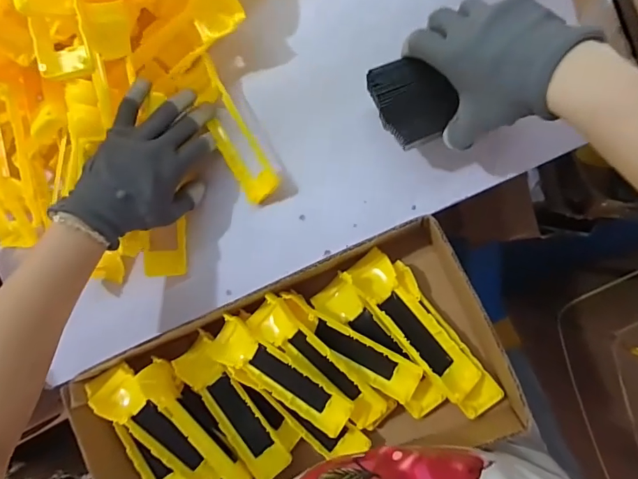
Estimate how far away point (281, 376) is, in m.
0.440
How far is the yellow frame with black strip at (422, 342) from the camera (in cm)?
43.1
